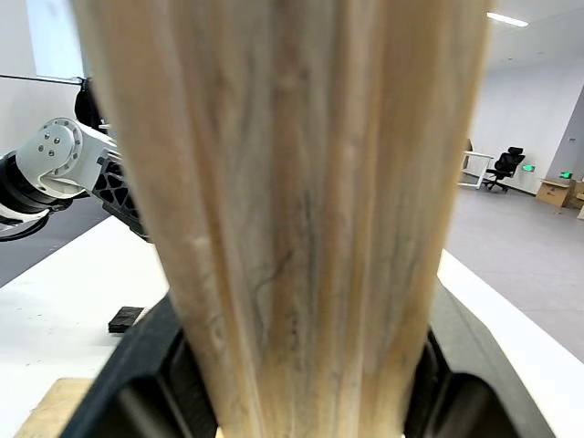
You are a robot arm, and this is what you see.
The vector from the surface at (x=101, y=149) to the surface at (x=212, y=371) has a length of 0.243 m.
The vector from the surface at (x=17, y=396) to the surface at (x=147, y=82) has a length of 0.319 m.
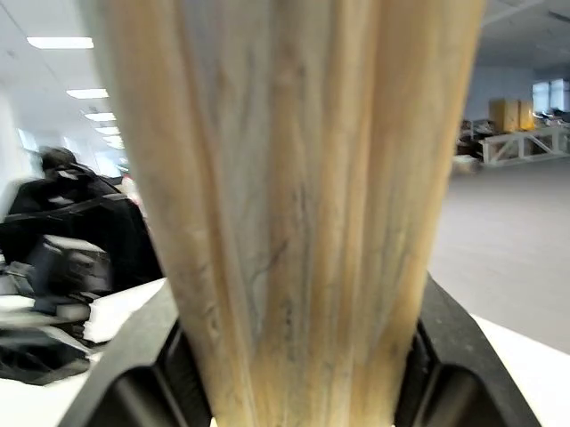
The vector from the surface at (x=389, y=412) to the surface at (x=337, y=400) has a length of 0.013 m.
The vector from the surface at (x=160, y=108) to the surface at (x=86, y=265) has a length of 0.264 m.
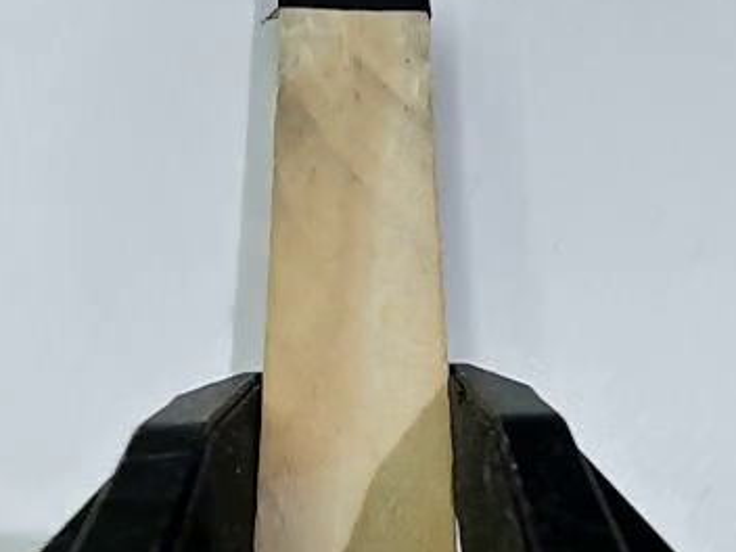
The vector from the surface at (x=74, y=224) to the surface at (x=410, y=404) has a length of 0.075 m.
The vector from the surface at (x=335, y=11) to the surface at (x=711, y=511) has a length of 0.112 m.
